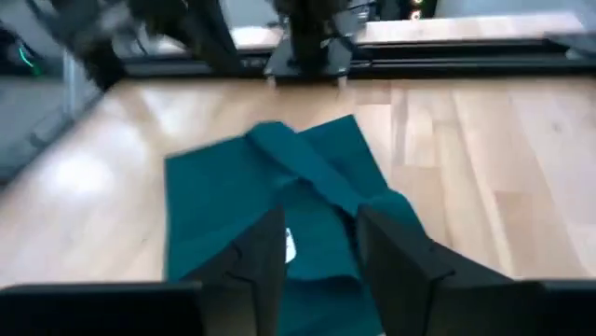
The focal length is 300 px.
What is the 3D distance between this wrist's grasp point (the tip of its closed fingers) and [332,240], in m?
0.17

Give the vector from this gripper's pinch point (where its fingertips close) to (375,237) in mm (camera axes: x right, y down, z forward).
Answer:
(12, 2, -21)

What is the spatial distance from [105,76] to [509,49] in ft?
2.10

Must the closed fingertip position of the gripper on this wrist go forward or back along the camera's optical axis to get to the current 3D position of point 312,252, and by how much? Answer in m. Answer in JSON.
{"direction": "forward", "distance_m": 0.154}

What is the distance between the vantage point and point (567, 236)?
248 mm

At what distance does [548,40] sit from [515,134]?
7.33 inches

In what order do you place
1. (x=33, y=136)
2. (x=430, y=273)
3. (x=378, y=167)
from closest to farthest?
(x=430, y=273) < (x=378, y=167) < (x=33, y=136)

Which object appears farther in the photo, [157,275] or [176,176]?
[176,176]

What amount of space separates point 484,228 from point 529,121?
16.3cm

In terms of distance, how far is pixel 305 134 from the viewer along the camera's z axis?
1.198 ft

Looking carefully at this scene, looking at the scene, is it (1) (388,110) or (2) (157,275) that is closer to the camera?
(2) (157,275)

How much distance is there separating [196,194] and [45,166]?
0.797 ft

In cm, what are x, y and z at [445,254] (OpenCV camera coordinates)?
(3.4, 2.0, 7.0)

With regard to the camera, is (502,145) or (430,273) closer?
(430,273)

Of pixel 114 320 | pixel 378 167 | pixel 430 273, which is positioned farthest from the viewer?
pixel 378 167

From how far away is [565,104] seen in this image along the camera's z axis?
35.0 cm

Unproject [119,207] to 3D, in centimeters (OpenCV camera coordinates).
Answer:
(-19.8, 4.5, 33.5)

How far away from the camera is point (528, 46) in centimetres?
41.2

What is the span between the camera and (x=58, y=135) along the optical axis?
0.45 m

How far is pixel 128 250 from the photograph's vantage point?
11.65 inches

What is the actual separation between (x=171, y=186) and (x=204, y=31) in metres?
0.18

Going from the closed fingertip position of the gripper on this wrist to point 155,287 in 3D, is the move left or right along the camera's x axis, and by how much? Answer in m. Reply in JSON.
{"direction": "left", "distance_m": 0.027}

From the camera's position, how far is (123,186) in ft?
1.18

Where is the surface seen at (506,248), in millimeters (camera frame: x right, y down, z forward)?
(173, 68, 249)

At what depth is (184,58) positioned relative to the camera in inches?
20.21

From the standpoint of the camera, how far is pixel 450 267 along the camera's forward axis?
64mm

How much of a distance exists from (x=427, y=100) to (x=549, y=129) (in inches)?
5.19
